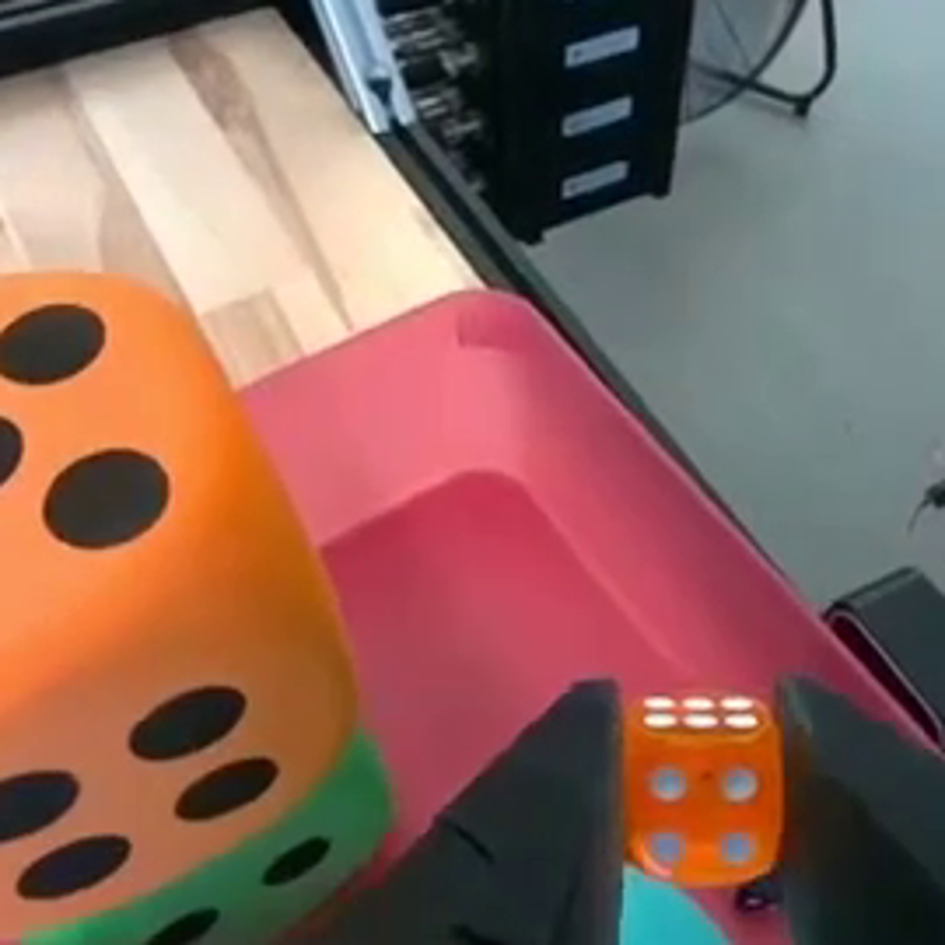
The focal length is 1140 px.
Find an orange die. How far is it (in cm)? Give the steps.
Pixel: (701, 750)
Opposite edges: (703, 698), (703, 883)
Size in the image = 883 - 698 = 185 px
Real size ≈ 1.6 cm
Depth = focal length · real size / size in the image = 1140 · 1.6 / 185 = 9.9 cm
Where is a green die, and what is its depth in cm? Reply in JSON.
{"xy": [257, 890], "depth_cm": 24.7}
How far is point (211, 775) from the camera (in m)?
0.179
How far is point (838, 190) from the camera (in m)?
1.689
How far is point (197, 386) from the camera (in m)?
0.167
